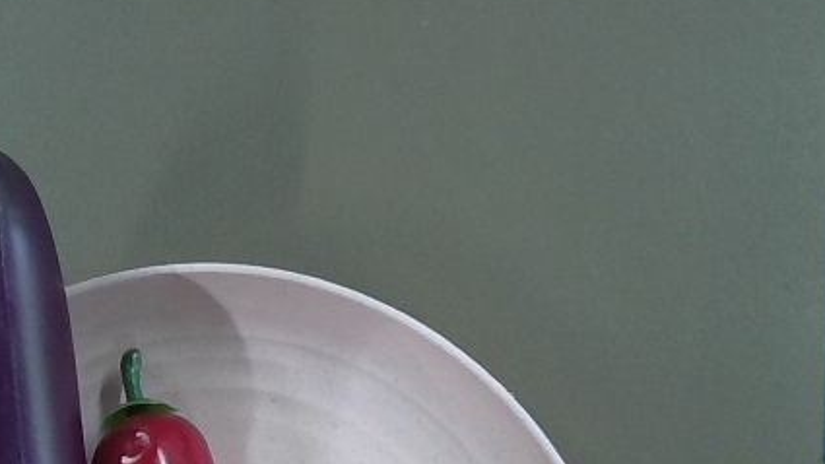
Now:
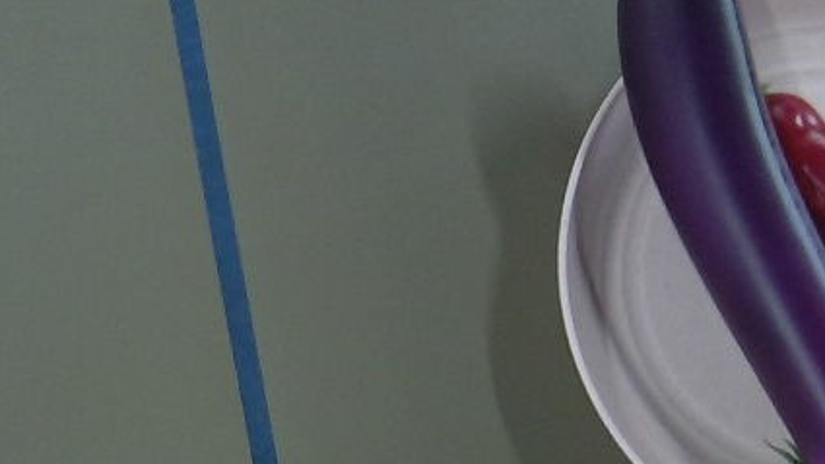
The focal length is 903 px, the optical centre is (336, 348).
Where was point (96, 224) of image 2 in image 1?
out of view
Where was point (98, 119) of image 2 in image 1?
out of view
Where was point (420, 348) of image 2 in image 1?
out of view
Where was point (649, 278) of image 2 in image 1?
out of view
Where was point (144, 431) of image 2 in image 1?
out of view
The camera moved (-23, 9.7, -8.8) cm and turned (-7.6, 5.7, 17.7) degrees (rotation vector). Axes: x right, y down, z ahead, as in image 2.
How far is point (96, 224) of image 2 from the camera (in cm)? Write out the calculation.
Same point in image 1: out of view, so can't triangulate
Estimated depth ≈ 35.7 cm
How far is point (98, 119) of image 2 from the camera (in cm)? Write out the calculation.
Same point in image 1: out of view, so can't triangulate
Estimated depth ≈ 35.8 cm
